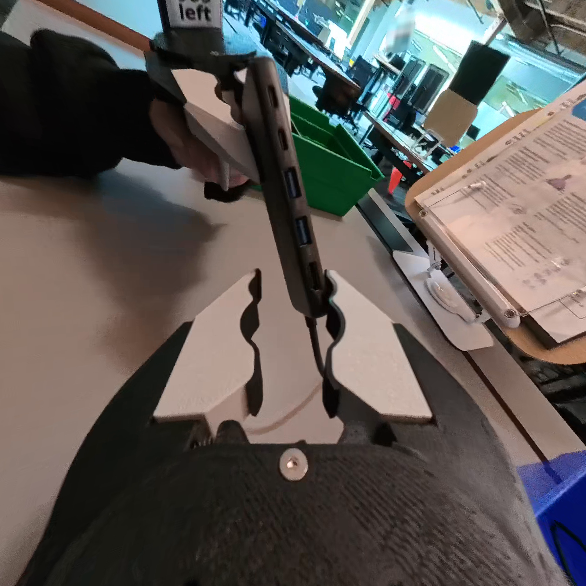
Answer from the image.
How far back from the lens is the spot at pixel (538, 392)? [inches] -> 17.8 inches
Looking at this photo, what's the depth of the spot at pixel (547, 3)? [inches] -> 171.4 inches
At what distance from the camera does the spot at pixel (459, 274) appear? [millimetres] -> 372 millimetres
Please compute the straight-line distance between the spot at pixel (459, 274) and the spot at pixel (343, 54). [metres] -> 6.433 metres
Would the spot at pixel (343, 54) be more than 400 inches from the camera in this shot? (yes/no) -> no
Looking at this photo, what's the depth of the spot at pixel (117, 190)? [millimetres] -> 263 millimetres
